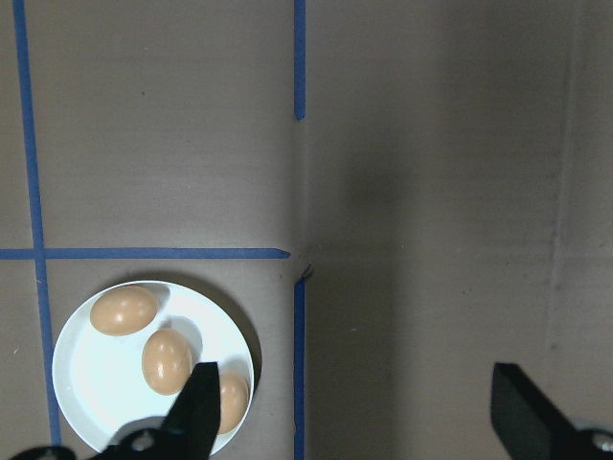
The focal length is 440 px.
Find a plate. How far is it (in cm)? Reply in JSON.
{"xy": [102, 392], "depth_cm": 41.7}
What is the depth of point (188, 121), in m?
0.386
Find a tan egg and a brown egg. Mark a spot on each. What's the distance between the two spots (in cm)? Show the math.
Tan egg: pixel (124, 309), depth ≈ 37.2 cm
Brown egg: pixel (167, 355), depth ≈ 38.3 cm
Gap in the image plane ≈ 5.3 cm
Depth gap = 38.3 - 37.2 = 1.1 cm
Total distance = √(gap in the image plane² + depth gap²) = √(5.3² + 1.1²) = 5.4 cm
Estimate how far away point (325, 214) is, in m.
0.397
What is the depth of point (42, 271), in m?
0.406
